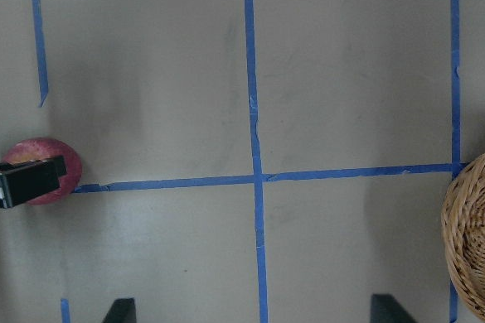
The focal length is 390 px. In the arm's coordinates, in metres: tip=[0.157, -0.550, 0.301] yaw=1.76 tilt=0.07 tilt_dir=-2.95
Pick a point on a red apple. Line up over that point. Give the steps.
Red apple: at (35, 149)
Spot straight below the gripper: (233, 204)
Offset right in the picture: about -0.209 m
Offset up in the picture: about 0.071 m
Picture right, in the arm's axes = (cos(yaw), sin(yaw)) = (cos(1.76), sin(1.76)) = (-0.188, 0.982)
Picture up, in the arm's axes = (-sin(yaw), cos(yaw)) = (-0.982, -0.188)
Move = offset right * picture right + offset up * picture up = -0.209 * (-0.188, 0.982) + 0.071 * (-0.982, -0.188) = (-0.030, -0.219) m
Goal = tip + move = (0.157, -0.550) + (-0.030, -0.219) = (0.127, -0.769) m
Distance to move = sqrt((-0.030)^2 + (-0.219)^2) = 0.221 m
Lined up before moving (within 0.02 m)? 0.221 >= 0.02, so no
